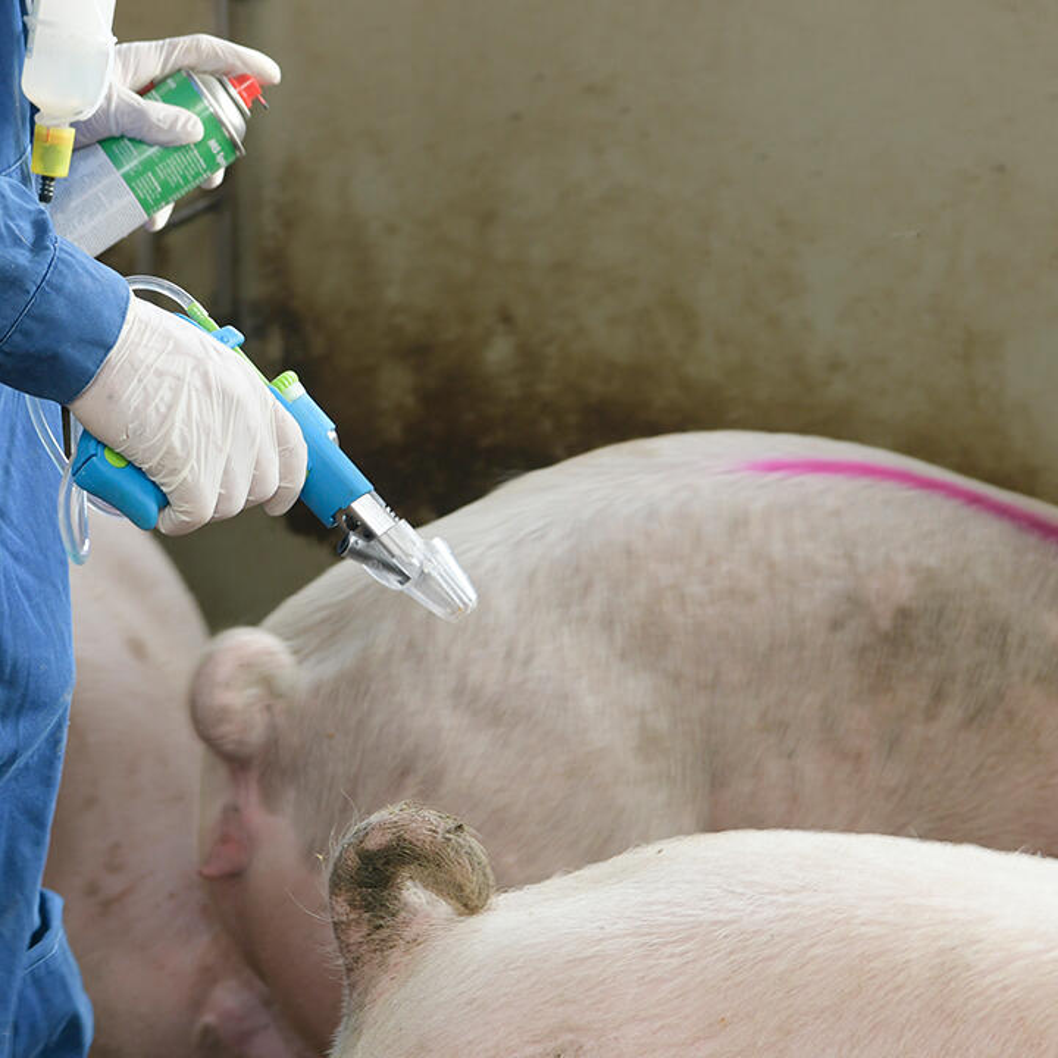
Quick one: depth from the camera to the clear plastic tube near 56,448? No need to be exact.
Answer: Around 1.3 m
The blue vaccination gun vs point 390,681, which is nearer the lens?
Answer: The blue vaccination gun
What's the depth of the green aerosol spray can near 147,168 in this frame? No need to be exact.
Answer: Around 1.3 m
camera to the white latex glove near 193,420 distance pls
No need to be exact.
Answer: Around 1.2 m
